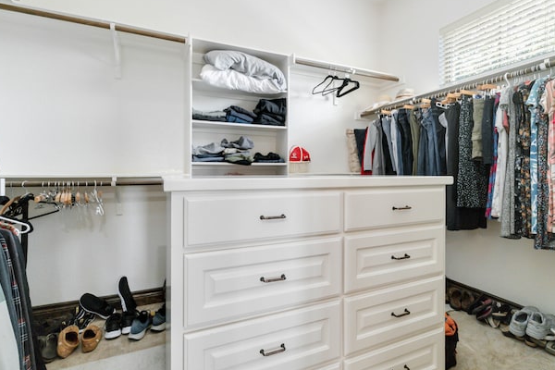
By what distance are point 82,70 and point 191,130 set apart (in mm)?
878

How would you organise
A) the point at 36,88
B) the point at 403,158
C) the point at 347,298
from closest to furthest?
1. the point at 347,298
2. the point at 36,88
3. the point at 403,158

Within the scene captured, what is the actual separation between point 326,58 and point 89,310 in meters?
2.95

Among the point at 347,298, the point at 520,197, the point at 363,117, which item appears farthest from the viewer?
the point at 363,117

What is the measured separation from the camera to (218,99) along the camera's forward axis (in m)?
2.34

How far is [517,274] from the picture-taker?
6.28ft

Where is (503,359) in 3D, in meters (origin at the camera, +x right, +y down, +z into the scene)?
(1.29, 0.99, 1.52)

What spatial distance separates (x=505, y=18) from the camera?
1994 millimetres

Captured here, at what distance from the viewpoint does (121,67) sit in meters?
2.06

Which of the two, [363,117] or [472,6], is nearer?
[472,6]

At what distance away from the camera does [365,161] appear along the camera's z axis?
2.61 m

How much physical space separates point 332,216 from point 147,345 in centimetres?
146

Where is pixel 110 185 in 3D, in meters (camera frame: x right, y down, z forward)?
(-1.10, 0.00, 1.83)

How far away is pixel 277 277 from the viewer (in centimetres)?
99

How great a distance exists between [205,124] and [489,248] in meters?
2.42

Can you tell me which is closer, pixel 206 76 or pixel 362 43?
pixel 206 76

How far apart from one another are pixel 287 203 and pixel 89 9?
218cm

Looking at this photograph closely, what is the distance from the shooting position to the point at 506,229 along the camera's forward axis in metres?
1.59

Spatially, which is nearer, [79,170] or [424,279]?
[424,279]

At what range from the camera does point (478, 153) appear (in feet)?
5.66

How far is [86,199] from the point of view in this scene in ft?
5.91

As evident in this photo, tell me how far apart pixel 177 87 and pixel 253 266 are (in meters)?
1.81

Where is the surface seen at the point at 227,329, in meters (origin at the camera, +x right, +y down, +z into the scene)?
(-0.17, 0.49, 0.92)
